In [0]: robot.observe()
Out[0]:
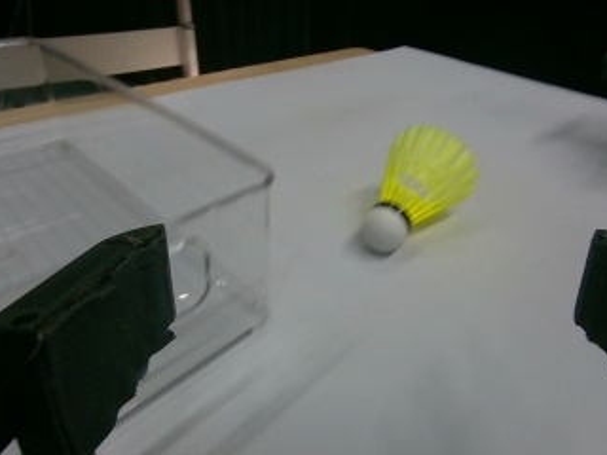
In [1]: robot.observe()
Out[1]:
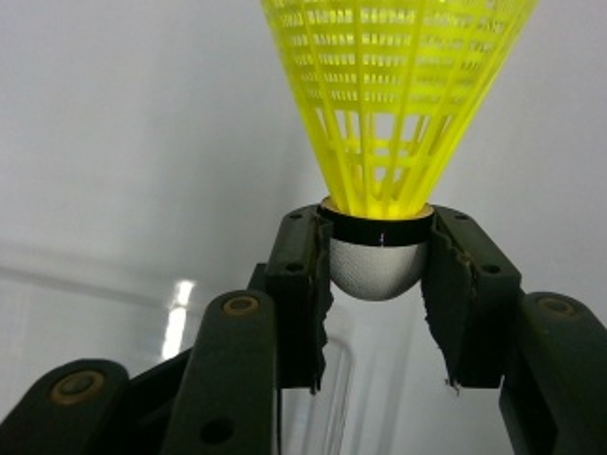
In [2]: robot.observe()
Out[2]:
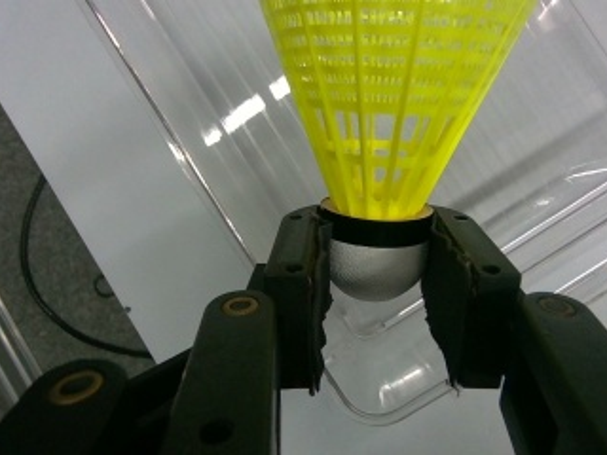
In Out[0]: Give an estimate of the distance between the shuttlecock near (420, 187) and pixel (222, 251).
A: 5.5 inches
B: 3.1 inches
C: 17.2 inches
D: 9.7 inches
A
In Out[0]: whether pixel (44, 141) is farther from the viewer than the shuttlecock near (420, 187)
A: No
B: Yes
B
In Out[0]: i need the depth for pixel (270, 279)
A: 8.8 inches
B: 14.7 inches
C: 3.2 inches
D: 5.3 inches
A
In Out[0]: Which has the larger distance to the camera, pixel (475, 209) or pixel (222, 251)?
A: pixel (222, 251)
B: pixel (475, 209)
B
